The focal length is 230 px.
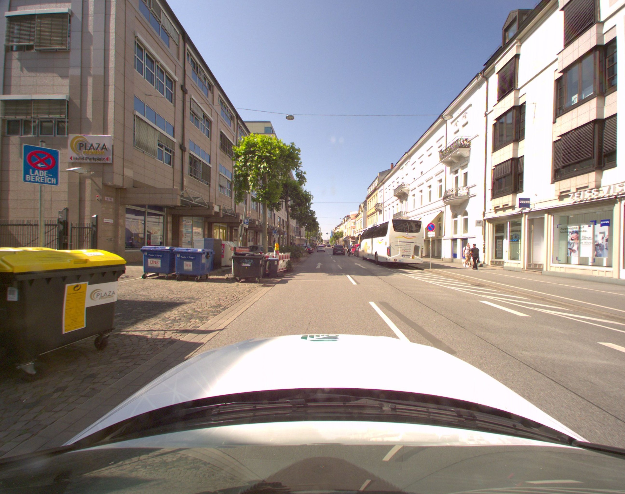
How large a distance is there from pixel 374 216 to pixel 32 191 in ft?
177

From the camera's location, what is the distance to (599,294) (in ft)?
25.5

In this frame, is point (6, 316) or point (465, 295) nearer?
point (6, 316)

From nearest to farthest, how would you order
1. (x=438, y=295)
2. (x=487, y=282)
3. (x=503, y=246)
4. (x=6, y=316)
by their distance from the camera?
(x=6, y=316), (x=438, y=295), (x=487, y=282), (x=503, y=246)

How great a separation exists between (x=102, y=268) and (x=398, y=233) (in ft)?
50.9

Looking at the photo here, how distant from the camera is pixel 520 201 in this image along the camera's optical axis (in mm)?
13484

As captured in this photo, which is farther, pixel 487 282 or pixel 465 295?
pixel 487 282

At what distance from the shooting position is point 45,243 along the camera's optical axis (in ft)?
40.3

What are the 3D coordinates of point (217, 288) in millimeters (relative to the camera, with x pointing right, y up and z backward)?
(-3490, -1488, -8229)

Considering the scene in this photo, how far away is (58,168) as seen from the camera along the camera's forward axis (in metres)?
4.17

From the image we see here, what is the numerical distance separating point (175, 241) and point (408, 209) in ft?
95.5

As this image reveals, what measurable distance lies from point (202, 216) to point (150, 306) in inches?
548

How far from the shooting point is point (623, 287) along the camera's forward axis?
896 centimetres

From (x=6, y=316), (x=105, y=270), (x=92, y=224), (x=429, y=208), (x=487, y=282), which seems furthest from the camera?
(x=429, y=208)

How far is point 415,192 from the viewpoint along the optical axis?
104ft

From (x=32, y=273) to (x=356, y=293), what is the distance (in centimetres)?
662

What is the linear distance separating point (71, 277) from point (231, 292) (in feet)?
15.6

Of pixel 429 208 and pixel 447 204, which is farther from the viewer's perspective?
pixel 429 208

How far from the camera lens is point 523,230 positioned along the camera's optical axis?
14197mm

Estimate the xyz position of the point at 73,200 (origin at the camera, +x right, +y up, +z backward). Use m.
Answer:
(-12.65, 2.29, -12.16)

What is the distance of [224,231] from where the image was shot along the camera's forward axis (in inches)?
1091

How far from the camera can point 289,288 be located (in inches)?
329

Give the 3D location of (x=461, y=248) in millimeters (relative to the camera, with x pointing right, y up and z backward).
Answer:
(12847, -289, -20790)
